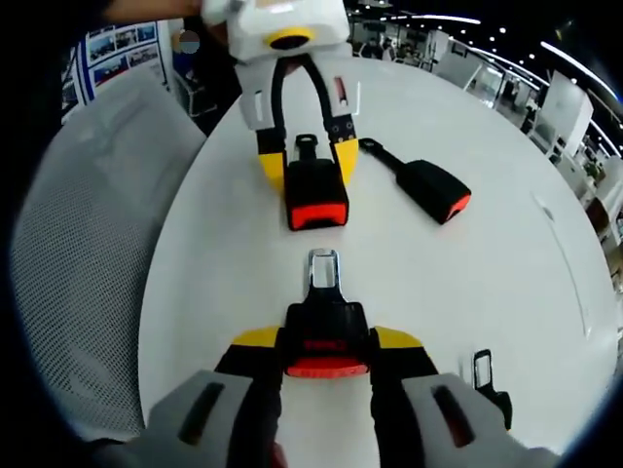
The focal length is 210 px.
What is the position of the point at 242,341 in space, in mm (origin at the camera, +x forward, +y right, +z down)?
(84, -36, 49)

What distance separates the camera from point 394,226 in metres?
0.177

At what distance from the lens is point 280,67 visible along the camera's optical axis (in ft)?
0.400

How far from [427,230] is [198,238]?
0.217 m

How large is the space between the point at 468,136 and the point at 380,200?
345 mm

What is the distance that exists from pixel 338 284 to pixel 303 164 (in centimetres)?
11.4

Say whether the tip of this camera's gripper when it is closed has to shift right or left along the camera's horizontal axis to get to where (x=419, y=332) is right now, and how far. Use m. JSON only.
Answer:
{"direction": "right", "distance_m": 0.068}

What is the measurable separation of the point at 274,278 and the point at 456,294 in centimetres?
14.8

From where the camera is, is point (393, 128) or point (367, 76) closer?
point (393, 128)

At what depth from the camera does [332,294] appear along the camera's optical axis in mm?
135

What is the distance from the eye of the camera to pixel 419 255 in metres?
0.160

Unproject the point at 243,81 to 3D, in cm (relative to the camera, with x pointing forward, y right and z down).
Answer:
(12.4, -6.2, -12.8)

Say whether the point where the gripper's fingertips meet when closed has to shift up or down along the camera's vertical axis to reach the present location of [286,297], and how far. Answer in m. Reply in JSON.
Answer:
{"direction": "up", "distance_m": 0.019}

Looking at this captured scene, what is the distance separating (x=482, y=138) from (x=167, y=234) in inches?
23.84

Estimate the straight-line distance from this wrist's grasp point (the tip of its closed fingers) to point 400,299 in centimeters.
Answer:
6.0

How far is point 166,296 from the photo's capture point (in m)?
0.137

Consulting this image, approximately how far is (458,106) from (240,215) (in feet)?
2.400

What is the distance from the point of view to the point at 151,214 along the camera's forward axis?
0.193 metres

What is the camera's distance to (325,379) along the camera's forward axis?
0.109 metres

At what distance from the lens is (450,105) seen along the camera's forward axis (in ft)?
1.471

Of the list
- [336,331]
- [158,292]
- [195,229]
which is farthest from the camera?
[195,229]

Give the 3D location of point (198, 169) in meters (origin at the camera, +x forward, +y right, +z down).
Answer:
(0.235, -0.165, -0.094)

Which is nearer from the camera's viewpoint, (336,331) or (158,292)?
(336,331)

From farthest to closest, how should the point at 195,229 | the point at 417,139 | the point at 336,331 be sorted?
the point at 417,139 > the point at 195,229 > the point at 336,331

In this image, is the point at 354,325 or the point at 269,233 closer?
the point at 354,325

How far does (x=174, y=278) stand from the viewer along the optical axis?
0.484 feet

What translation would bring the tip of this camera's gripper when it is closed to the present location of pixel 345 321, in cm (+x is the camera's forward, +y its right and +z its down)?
(-1.3, 1.1, -1.3)
